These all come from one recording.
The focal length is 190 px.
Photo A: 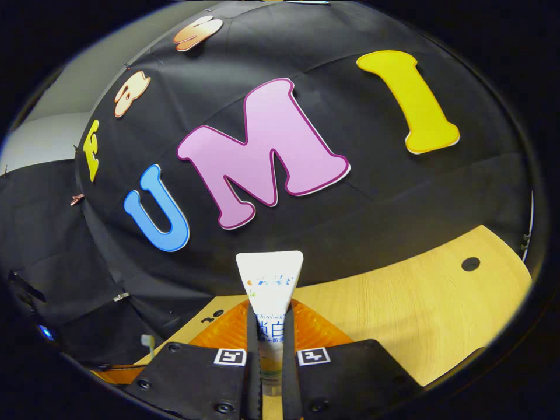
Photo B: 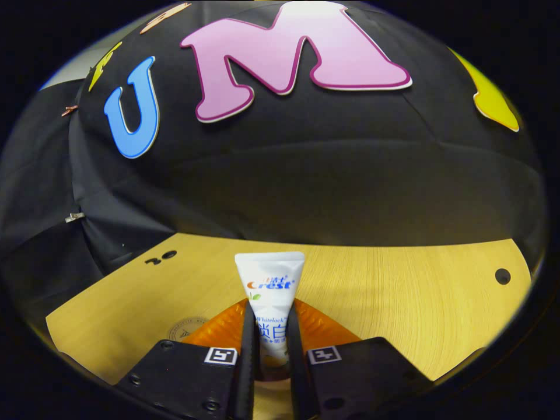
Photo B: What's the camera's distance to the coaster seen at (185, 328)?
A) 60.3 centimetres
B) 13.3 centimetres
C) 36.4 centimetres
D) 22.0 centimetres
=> D
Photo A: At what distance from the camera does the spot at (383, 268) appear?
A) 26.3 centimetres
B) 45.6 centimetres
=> B
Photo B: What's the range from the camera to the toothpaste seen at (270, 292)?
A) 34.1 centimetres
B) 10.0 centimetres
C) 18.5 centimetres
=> B
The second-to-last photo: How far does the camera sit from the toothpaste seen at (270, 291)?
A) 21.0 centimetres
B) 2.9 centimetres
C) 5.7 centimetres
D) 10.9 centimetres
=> D
